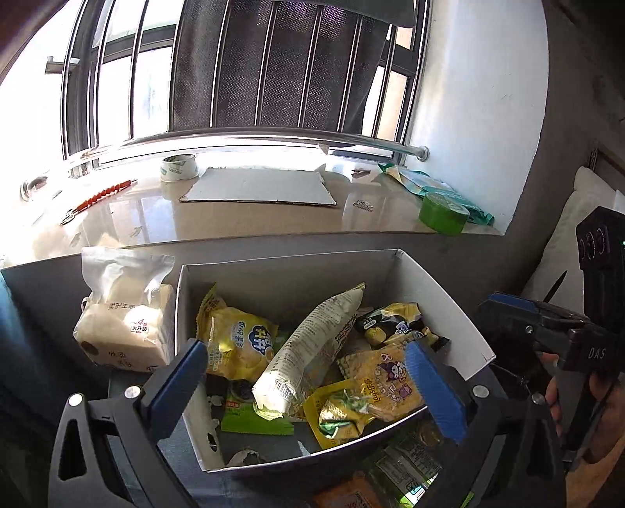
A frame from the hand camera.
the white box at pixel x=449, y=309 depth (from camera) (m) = 0.252
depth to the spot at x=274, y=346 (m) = 0.283
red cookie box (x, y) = no red cookie box in this image
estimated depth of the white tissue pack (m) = 0.212
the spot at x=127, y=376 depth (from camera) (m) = 0.224
